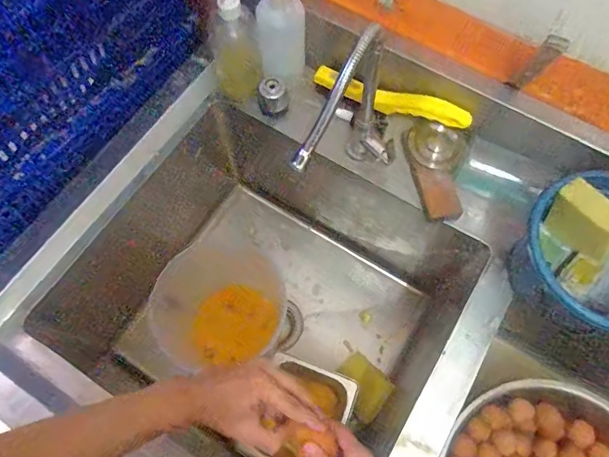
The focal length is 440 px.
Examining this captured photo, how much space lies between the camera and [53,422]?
0.392 metres

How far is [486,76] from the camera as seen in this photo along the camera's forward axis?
608 millimetres

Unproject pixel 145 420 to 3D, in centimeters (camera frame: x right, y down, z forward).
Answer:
(-15.7, 18.9, 43.5)

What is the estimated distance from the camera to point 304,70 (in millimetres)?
699

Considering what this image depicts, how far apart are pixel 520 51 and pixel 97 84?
1.837 ft

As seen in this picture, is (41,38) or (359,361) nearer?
(41,38)

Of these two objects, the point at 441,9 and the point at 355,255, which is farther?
the point at 355,255

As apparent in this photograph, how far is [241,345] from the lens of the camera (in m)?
0.867

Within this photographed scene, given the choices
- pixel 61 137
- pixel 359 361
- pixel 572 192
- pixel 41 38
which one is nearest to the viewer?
pixel 41 38

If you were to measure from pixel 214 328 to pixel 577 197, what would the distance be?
25.72 inches

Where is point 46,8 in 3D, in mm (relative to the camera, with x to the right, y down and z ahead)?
(-264, -225, 452)

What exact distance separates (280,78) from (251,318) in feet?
1.544

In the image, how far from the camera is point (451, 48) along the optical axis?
60.2 cm

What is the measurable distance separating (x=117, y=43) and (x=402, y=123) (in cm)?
42.4

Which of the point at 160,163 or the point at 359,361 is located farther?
the point at 359,361

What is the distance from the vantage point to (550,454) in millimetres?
762

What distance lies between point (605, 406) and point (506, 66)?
0.571 metres

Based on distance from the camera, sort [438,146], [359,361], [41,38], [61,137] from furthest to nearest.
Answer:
[359,361]
[438,146]
[61,137]
[41,38]

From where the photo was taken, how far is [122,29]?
0.575 m

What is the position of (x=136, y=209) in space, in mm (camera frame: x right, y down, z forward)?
(-266, -30, 700)

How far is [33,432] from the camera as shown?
0.378 m

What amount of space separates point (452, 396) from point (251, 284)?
1.564ft

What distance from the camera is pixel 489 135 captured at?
25.20 inches
